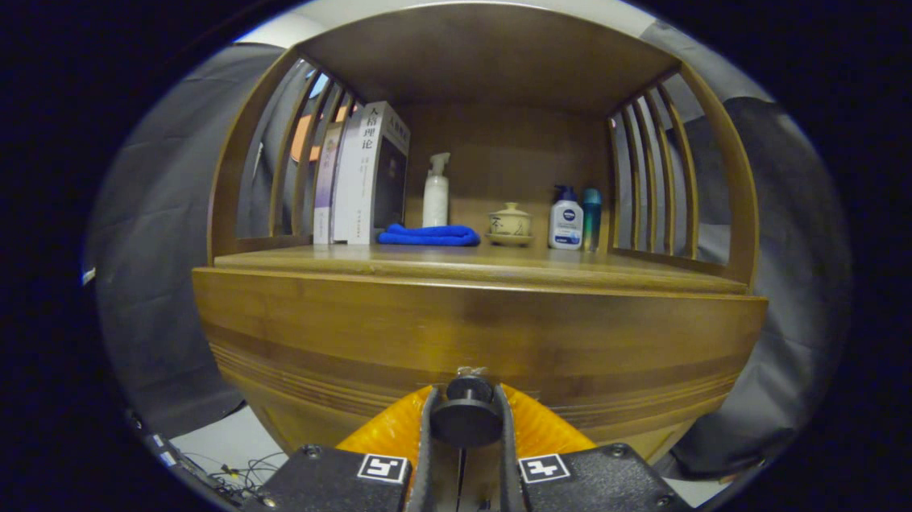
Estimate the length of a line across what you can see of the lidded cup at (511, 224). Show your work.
Actual span ≈ 6.8 cm
Endpoints: (489, 224), (531, 224)
Apparent span = 531 − 489 = 42 px
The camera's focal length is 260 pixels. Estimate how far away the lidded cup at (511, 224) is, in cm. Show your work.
Distance from the camera = focal length × actual span / apparent span = 260 × 6.8 / 42 = 42.1 cm
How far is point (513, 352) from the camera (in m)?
0.15
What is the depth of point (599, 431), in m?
0.16
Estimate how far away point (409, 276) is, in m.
0.16
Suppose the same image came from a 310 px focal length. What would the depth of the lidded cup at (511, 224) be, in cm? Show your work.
Distance from the camera = focal length × actual span / apparent span = 310 × 6.8 / 42 = 50.2 cm
